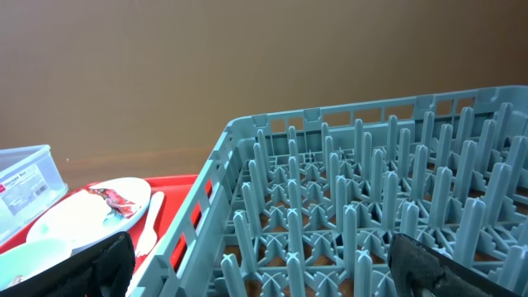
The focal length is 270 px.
Q: Is the plate at [79, 221] on the left or right of the gripper as seen in the photo?
A: Left
Q: Compute the depth of the plate at [79, 221] in camera coordinates.
A: ~16.3 inches
Q: Depth of the fork from the viewer?
A: ~14.8 inches
Q: How far to the left or right of where the gripper is pointing is the fork?
A: 6.3 inches left
